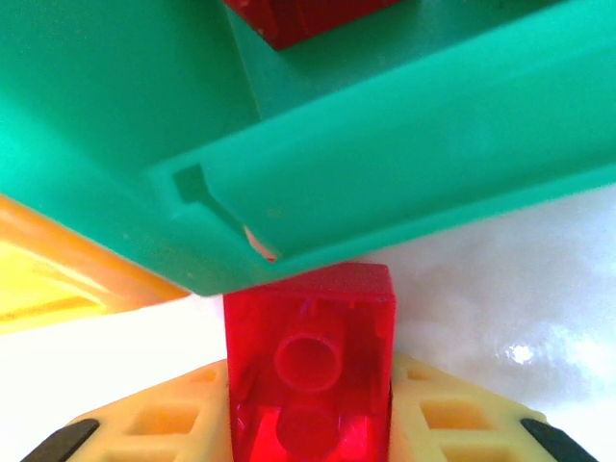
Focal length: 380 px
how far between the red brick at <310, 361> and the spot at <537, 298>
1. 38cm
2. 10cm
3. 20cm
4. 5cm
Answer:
4
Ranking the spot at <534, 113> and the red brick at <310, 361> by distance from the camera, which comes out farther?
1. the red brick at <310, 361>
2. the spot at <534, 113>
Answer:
1
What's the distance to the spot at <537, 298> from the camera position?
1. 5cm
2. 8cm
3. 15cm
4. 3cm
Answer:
2
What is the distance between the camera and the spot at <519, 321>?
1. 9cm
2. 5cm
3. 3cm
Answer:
1
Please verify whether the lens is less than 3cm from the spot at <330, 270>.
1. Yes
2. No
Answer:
2
